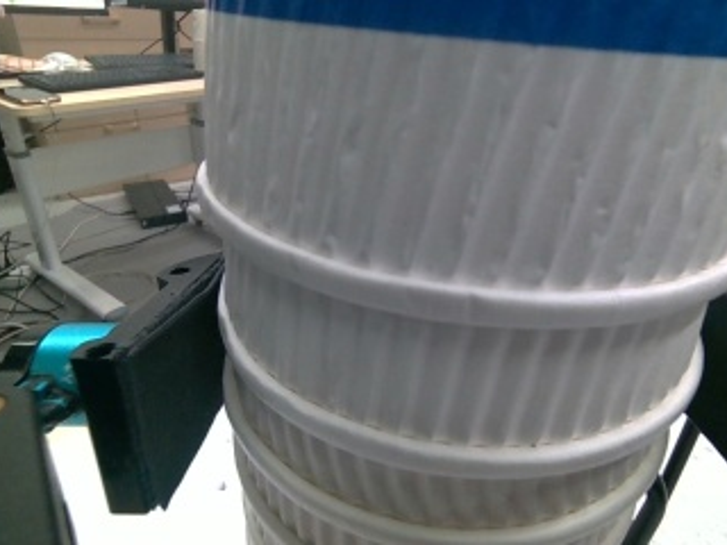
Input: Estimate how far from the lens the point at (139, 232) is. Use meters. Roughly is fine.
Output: The depth is 2.0 m.
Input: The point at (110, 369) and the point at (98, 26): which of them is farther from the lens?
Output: The point at (98, 26).
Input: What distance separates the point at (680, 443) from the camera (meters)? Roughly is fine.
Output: That's 0.2 m.
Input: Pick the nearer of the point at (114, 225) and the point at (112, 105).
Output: The point at (112, 105), I think.
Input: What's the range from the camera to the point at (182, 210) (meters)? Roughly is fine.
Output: That's 2.1 m.
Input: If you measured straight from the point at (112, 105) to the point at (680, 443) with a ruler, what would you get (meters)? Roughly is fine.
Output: Somewhere around 1.3 m.
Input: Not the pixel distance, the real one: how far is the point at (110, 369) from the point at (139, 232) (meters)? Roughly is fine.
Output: 2.1 m
